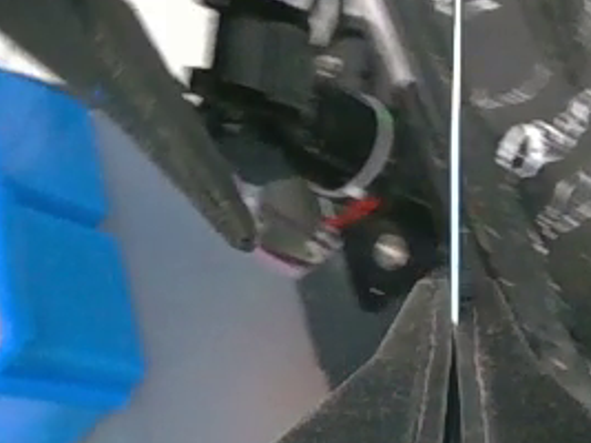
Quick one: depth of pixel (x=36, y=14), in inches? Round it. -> 7 inches
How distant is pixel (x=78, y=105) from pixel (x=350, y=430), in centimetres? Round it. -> 80 centimetres
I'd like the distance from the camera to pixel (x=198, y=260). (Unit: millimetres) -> 691 millimetres
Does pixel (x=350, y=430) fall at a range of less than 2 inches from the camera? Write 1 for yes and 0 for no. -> 0
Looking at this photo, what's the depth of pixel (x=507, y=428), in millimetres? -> 85 millimetres
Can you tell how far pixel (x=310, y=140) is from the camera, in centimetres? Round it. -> 52 centimetres
